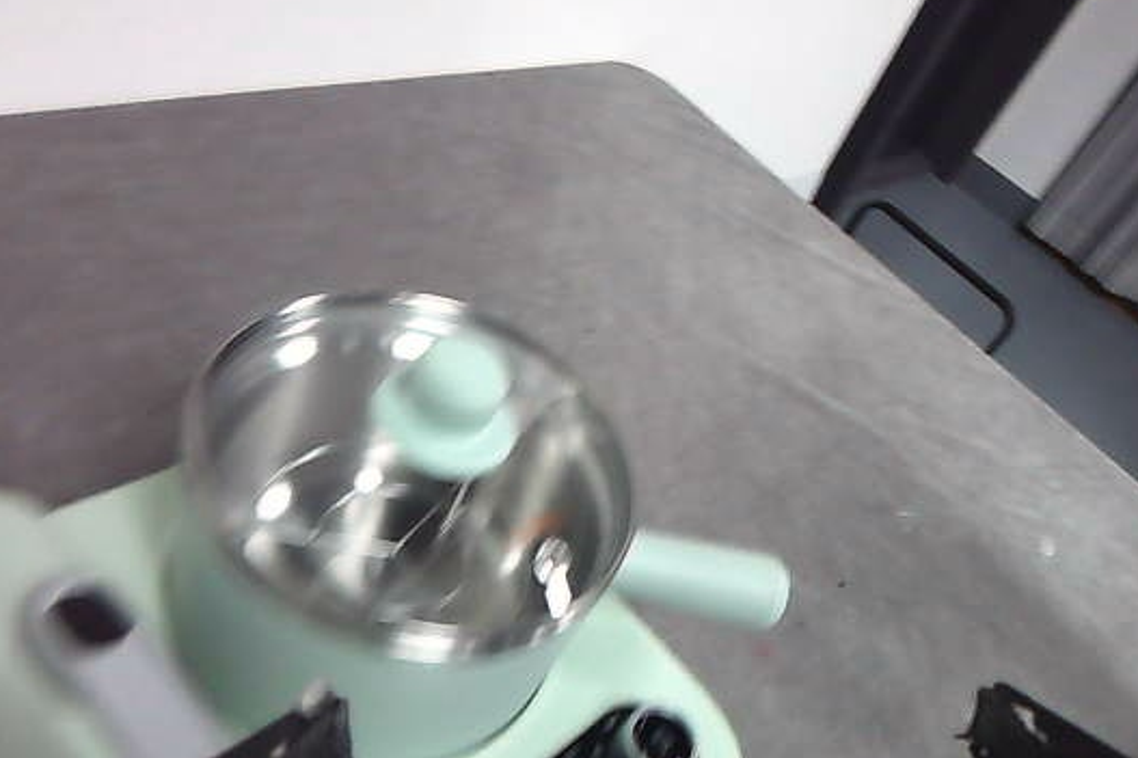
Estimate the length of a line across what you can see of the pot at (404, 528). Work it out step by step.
Actual size ≈ 17.2 cm
Opposite edges: (171, 610), (615, 429)
Apparent size = √((615 - 171)² + (610 - 429)²) = 479 px
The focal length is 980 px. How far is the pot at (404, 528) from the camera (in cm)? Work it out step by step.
Depth = focal length × actual size / apparent size = 980 × 17.2 / 479 = 35.2 cm
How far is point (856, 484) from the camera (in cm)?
69.0
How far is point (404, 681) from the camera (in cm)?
31.4
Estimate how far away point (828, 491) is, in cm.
67.4
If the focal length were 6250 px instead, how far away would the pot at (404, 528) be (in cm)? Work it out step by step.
Depth = focal length × actual size / apparent size = 6250 × 17.2 / 479 = 224.4 cm
